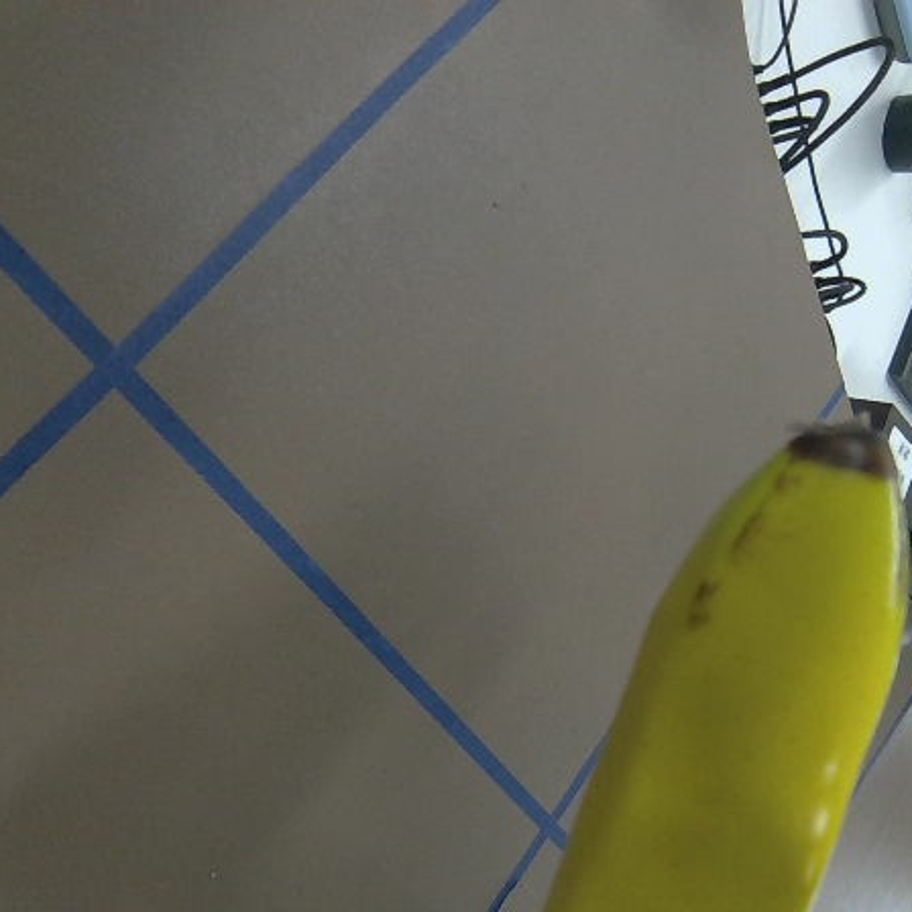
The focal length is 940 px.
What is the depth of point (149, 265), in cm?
34.4
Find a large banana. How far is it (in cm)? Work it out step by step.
Position in the image: (709, 819)
Edges: (631, 678), (860, 764)
Apparent span = sqrt((860 - 631)^2 + (764 - 678)^2) = 245 px
Physical span: about 3.4 cm
Depth = focal length * physical span / apparent span = 940 * 3.4 / 245 = 13.0 cm
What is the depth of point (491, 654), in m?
0.51
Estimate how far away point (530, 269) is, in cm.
47.1
